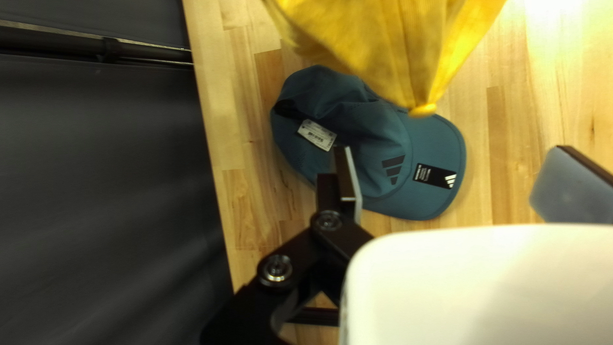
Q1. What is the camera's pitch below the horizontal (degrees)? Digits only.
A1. 70

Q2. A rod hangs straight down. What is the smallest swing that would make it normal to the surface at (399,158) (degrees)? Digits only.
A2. 21

